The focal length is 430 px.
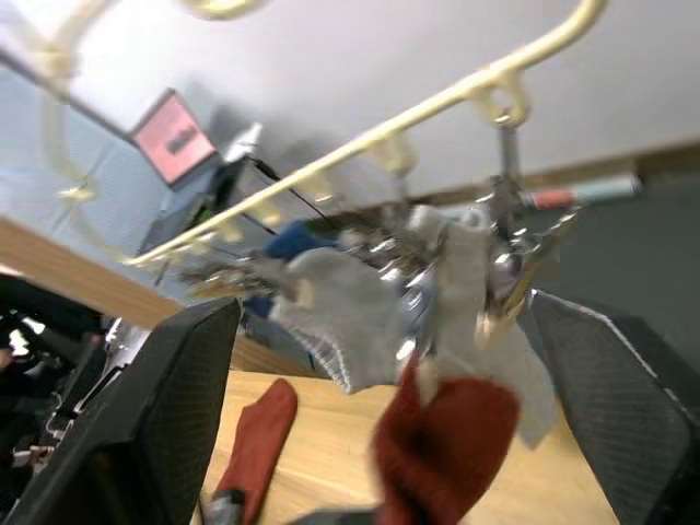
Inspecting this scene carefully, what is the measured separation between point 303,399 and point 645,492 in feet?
1.437

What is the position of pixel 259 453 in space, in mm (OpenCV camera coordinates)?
(-100, 220, 473)

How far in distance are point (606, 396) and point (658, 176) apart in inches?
44.20

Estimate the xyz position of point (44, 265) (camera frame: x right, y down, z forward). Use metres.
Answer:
(-0.331, 0.009, 0.456)

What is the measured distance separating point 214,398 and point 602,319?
0.076 meters

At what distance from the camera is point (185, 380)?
72mm

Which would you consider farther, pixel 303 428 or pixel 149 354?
pixel 303 428

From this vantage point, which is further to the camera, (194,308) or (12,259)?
(12,259)

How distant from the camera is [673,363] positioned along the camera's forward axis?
0.067m

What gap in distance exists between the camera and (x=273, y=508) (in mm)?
427

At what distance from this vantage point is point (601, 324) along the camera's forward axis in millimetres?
77

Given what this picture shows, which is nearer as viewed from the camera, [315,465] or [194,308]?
[194,308]

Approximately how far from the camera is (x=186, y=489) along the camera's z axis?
72 millimetres

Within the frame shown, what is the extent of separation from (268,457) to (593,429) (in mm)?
447

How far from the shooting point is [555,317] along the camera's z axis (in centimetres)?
9.5

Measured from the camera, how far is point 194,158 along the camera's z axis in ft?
4.153

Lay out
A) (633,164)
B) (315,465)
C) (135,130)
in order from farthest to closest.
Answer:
(135,130)
(633,164)
(315,465)

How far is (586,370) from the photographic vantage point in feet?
0.267

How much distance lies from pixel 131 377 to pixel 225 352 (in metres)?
0.028

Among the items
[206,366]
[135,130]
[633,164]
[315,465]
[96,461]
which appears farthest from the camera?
[135,130]

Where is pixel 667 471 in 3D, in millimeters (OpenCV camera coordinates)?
(47, 32, 62)

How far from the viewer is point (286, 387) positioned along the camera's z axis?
49.7cm

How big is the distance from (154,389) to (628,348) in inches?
3.00
